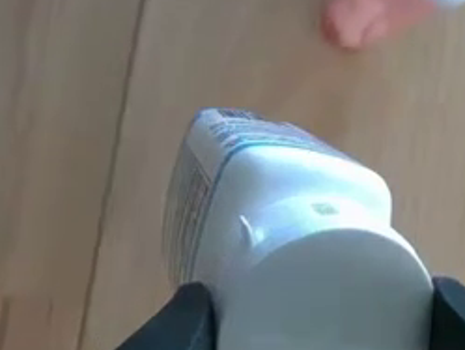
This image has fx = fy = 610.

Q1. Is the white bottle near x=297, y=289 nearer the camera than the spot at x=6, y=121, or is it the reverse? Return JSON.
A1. {"estimate": "white bottle near x=297, y=289"}

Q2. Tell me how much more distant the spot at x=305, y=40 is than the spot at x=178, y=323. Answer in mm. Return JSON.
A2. {"estimate_mm": 137}

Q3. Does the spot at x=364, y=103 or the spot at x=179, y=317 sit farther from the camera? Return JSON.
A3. {"estimate": "spot at x=364, y=103"}

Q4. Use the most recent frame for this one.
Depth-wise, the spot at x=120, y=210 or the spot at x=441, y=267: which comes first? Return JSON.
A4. {"estimate": "spot at x=120, y=210"}

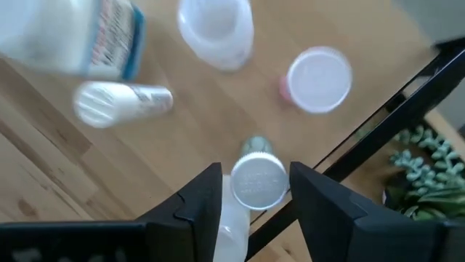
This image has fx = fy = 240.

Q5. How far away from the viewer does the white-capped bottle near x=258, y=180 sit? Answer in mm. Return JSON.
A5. {"estimate_mm": 107}

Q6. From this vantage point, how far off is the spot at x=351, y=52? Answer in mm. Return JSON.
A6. {"estimate_mm": 153}

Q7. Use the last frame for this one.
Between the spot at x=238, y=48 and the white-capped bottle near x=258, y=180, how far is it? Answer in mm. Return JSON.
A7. {"estimate_mm": 61}

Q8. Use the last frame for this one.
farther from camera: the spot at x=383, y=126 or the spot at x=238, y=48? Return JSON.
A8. {"estimate": "spot at x=383, y=126"}

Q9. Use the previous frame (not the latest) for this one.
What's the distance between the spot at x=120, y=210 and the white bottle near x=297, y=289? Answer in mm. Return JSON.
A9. {"estimate_mm": 110}

